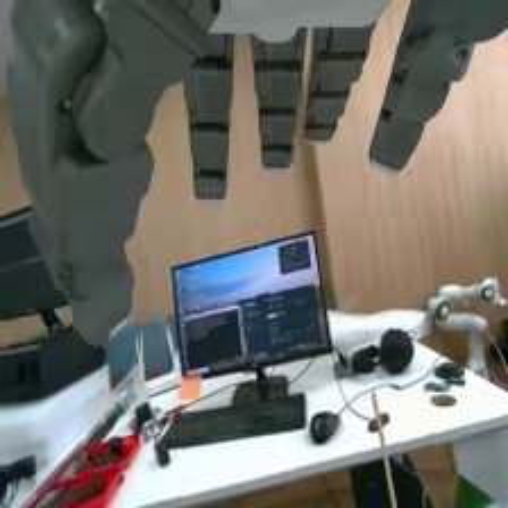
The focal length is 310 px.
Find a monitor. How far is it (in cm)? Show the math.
Position in the image: (257, 307)
Edge pixels: (176, 316), (320, 296)
Size in the image = sqrt((320 - 176)**2 + (316 - 296)**2) = 145 px
Physical size ~ 51.4 cm
Depth = focal length * physical size / size in the image = 310 * 51.4 / 145 = 109.9 cm
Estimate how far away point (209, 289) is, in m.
1.118
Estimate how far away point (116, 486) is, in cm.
75.9
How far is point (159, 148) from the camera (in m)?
2.731
